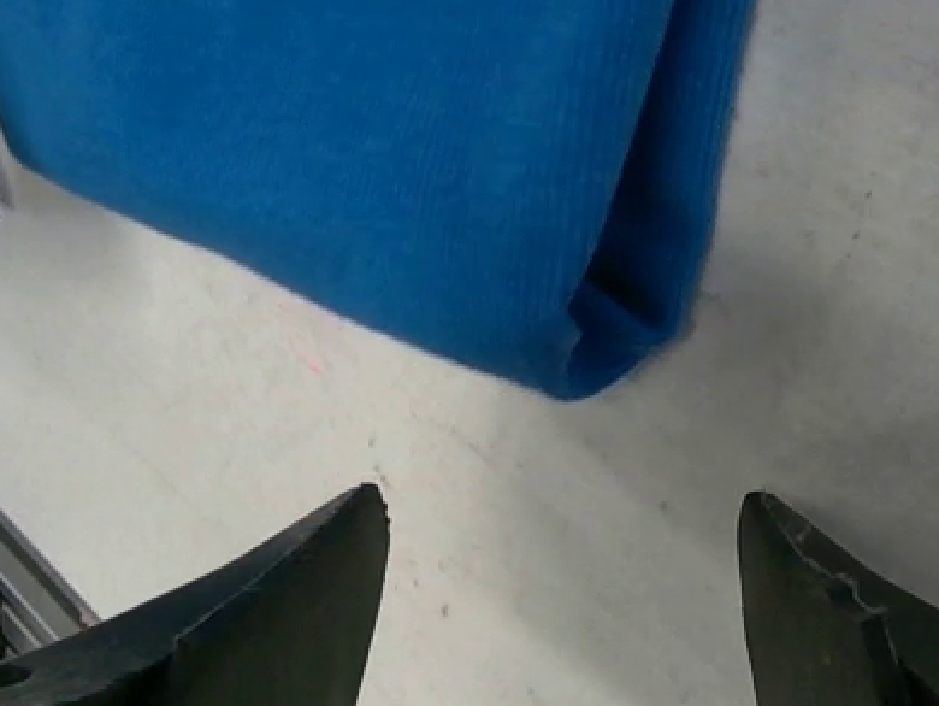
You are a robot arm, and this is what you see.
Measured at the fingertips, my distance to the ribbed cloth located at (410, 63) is 7.3 cm.
